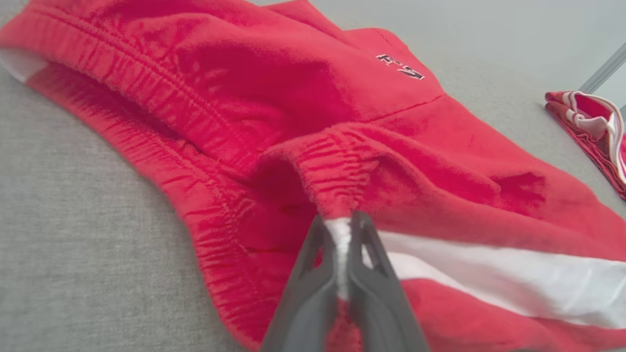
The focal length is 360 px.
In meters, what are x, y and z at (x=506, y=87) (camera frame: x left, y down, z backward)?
(-0.221, -0.101, -0.399)

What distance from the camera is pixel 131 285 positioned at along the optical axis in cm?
11.8

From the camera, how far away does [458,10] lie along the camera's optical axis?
697mm

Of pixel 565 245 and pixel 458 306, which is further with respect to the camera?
pixel 565 245

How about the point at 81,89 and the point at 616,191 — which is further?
the point at 616,191

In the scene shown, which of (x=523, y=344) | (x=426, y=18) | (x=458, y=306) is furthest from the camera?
(x=426, y=18)

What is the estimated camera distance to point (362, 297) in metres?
0.07

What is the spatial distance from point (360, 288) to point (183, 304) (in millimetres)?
70

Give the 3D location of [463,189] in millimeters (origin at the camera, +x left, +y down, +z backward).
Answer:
(-66, 6, -155)

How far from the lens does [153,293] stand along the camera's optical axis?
11.9cm

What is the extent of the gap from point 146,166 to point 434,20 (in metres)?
0.71

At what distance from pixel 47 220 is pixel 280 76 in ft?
0.30

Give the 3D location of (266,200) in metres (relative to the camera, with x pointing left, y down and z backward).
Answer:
(0.017, 0.009, -0.138)

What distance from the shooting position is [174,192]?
0.444 ft

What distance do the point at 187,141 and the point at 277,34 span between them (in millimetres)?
56

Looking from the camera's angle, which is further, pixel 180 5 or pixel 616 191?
pixel 616 191

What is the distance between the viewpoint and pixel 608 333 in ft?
0.58

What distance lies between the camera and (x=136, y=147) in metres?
0.14

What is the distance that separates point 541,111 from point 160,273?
0.42 m

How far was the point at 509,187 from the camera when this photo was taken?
0.587ft

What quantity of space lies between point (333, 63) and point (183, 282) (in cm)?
9.9

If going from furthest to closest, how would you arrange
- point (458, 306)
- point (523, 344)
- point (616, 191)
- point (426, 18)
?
1. point (426, 18)
2. point (616, 191)
3. point (523, 344)
4. point (458, 306)

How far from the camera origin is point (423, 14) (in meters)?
0.69
